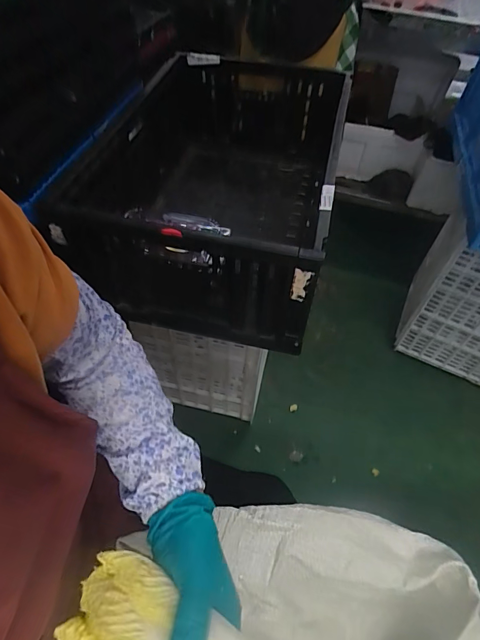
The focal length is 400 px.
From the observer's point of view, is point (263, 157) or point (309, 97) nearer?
point (309, 97)

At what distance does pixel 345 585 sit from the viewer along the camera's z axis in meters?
0.51

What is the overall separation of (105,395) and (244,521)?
242mm

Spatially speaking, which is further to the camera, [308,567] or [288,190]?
[288,190]

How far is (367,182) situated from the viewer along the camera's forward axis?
1866 millimetres

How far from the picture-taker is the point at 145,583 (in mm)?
306

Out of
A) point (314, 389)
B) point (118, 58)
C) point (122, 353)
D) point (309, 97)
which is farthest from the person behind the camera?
point (314, 389)

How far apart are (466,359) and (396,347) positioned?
0.23 metres

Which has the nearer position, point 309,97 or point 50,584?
point 50,584

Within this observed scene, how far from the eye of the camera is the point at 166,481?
0.35 meters

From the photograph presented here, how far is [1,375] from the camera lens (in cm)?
23.0

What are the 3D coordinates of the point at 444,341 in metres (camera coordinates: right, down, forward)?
(0.684, 0.070, 1.335)

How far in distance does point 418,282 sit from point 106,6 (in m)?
1.45

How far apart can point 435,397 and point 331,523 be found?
1.00 meters

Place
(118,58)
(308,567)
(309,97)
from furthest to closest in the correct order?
(309,97), (118,58), (308,567)

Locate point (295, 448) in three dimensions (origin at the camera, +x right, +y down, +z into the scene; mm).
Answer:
(173, 404, 1254)

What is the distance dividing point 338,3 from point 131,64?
73.5cm

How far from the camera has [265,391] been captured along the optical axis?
1.35 m

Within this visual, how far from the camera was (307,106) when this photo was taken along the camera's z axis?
1.01m

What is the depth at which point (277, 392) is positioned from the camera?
4.431 feet

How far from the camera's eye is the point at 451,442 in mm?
1265

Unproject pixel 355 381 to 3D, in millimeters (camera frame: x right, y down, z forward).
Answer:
(402, 212, 1386)

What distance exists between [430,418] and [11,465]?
133.0 cm
